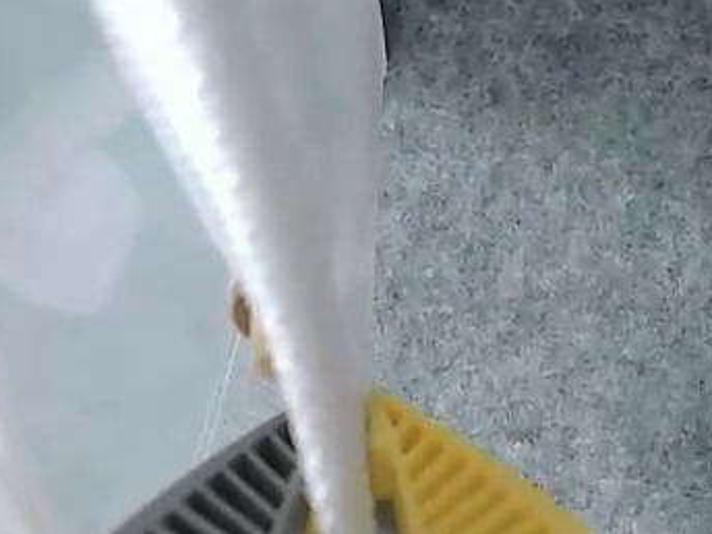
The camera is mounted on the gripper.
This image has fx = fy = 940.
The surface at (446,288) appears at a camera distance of 10.8 in.
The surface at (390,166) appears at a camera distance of 10.9 in.
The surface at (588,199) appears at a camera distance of 10.2 in.
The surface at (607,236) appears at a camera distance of 10.2 in.
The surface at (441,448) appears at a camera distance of 3.4 in.
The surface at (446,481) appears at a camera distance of 3.2 in.
